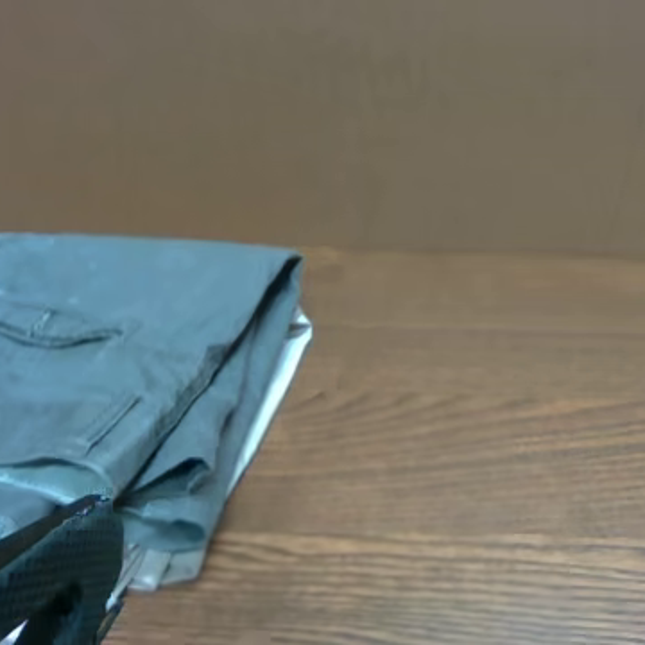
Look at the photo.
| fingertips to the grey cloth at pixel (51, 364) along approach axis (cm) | 19.2 |
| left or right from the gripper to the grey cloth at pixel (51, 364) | left |
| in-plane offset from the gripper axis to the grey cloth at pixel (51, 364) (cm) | 18.4 to the left, 8.0 down |
